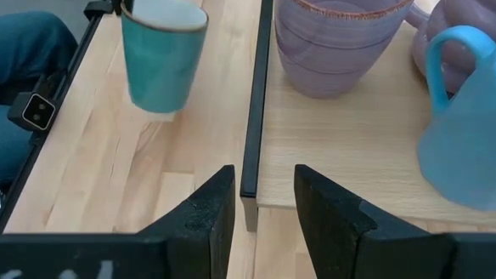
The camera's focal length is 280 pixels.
- If the box drawn around the blue mug at (473, 134) is expanded until it covers the lilac mug at (346, 24) too, which vertical edge of the box stays where it was, the left or right one?
= right
- Suppose an object were set at the exact midpoint of the lilac mug at (346, 24) and the blue mug at (473, 134). Would it show up right of the lilac mug at (346, 24) in the image?
= yes
